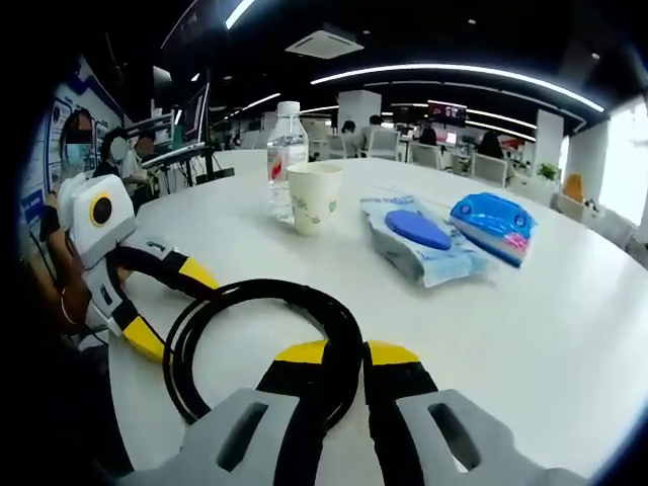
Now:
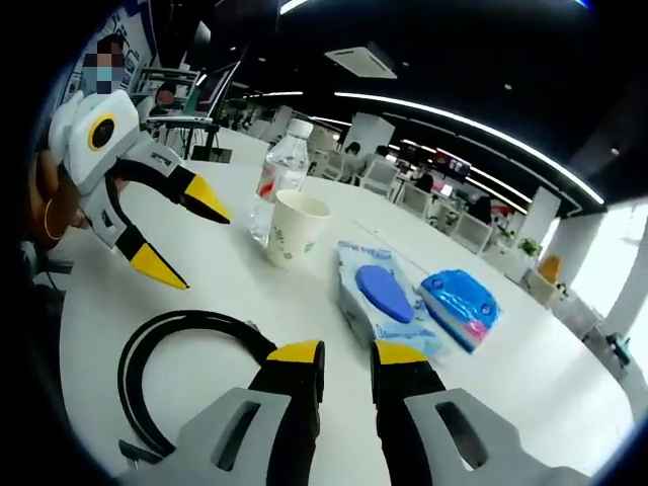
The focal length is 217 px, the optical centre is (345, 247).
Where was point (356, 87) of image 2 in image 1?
[329, 70]
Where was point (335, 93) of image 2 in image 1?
[311, 82]
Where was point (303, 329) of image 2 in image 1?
[348, 279]
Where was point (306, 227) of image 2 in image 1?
[324, 187]
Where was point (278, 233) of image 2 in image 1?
[300, 201]
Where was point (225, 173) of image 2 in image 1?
[235, 183]
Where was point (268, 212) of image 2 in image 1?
[285, 191]
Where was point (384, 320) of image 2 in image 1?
[424, 249]
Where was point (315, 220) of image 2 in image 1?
[330, 177]
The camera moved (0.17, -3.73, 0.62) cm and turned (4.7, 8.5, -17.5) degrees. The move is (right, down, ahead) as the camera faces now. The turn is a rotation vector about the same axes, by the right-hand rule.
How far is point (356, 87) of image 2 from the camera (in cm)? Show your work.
Match in image 1: (329, 70)
Lens distortion: too large to triangulate
Estimated depth ~ 373.9 cm
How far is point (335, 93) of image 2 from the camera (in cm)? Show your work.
Match in image 1: (311, 82)
Lens distortion: too large to triangulate
Estimated depth ~ 404.9 cm
